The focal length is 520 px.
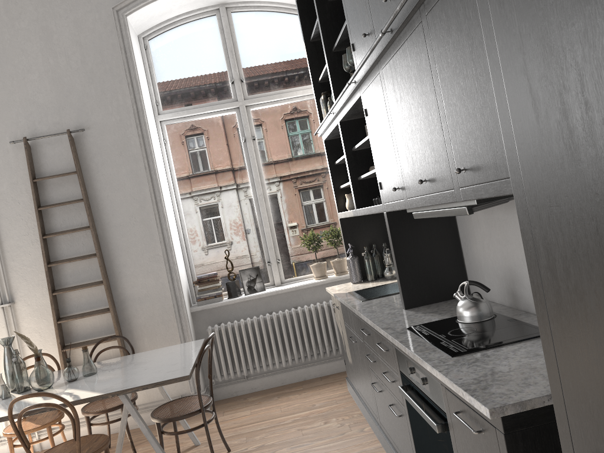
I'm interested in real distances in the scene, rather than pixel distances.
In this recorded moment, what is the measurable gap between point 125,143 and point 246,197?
130cm

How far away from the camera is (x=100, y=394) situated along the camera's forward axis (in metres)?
3.17

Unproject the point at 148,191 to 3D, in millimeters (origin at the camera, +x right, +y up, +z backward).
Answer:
(-1417, 367, -4843)

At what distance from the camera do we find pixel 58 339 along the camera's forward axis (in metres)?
4.66

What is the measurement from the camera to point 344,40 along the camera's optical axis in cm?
361

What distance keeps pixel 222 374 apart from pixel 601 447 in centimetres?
449

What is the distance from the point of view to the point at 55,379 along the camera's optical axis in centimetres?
387

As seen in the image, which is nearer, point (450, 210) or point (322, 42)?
point (450, 210)

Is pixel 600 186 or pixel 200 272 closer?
pixel 600 186

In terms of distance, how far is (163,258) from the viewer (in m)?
4.81

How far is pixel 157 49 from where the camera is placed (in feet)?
17.5

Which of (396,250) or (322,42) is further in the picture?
(322,42)

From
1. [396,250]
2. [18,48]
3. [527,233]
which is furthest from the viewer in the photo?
[18,48]

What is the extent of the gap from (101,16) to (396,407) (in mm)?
4230

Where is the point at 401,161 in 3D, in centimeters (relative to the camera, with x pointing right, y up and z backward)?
(49, 34, -255)

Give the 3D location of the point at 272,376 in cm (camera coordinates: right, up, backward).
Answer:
(-29, -145, -521)

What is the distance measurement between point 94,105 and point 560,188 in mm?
4617

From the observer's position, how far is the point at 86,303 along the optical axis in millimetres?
4786

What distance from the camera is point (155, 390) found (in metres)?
4.85

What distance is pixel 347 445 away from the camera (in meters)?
3.59

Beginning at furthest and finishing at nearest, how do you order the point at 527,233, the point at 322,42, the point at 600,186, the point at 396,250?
the point at 322,42 → the point at 396,250 → the point at 527,233 → the point at 600,186

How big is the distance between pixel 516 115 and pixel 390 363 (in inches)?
76.8

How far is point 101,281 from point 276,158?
2097 millimetres
